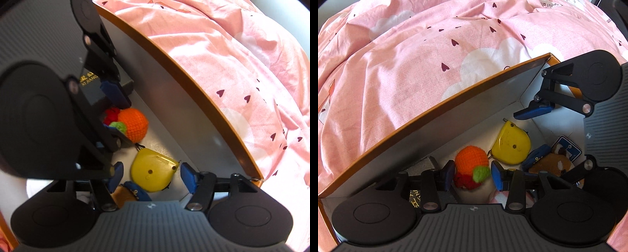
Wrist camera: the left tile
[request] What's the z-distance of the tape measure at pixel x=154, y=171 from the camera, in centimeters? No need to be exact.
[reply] 17
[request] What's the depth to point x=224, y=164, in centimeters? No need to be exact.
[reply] 12
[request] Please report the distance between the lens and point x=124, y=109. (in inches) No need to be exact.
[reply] 7
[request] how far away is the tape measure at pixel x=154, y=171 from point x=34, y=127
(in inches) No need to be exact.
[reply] 6
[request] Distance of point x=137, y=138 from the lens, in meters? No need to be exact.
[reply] 0.17
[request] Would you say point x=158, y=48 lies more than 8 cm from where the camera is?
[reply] Yes
